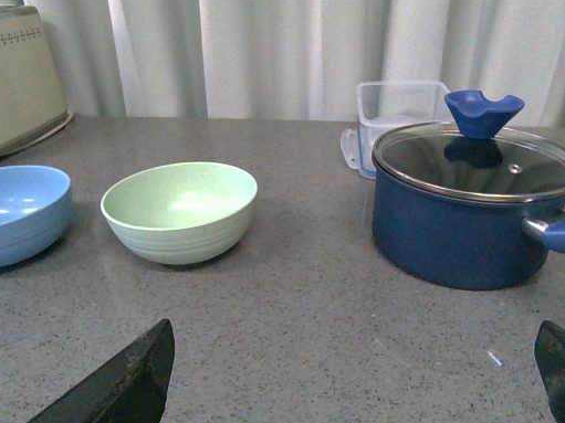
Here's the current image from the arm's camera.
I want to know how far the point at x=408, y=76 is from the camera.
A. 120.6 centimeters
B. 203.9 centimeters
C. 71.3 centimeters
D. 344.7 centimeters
C.
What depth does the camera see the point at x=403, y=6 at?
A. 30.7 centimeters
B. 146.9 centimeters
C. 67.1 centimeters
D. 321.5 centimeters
C.
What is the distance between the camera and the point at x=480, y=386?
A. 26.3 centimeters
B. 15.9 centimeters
A.
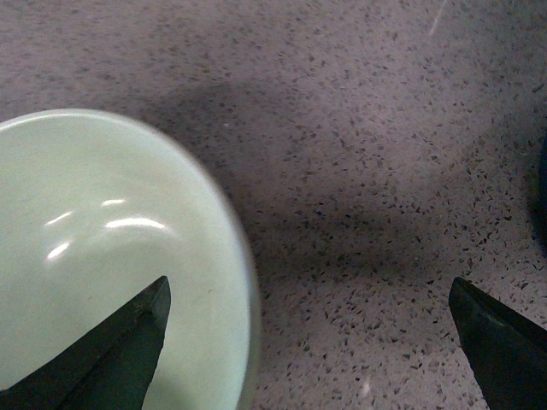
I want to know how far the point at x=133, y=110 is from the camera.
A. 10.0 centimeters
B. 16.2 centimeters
B.
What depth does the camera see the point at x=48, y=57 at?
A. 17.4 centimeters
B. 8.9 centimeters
A.
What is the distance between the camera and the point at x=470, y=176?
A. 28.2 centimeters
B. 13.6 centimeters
B.
